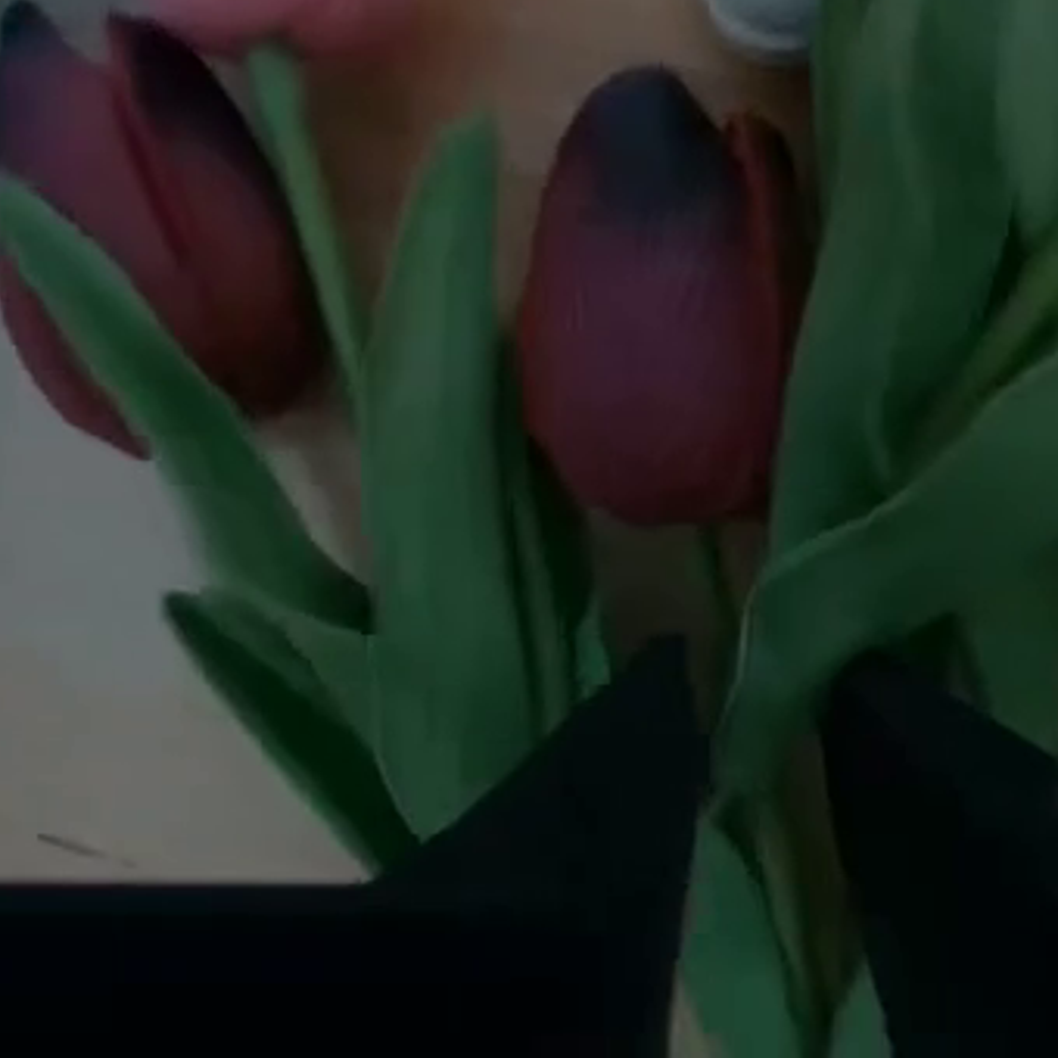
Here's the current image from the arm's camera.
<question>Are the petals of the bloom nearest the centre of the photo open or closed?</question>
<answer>Mostly closed</answer>
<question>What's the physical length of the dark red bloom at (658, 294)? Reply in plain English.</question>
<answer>That's around 4 cm.</answer>
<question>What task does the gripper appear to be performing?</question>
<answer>Grasping a flower stem</answer>
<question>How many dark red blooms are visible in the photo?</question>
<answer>There are two dark red blooms visible.</answer>
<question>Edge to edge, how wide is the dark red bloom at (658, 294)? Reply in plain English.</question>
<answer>3 cm or so.</answer>
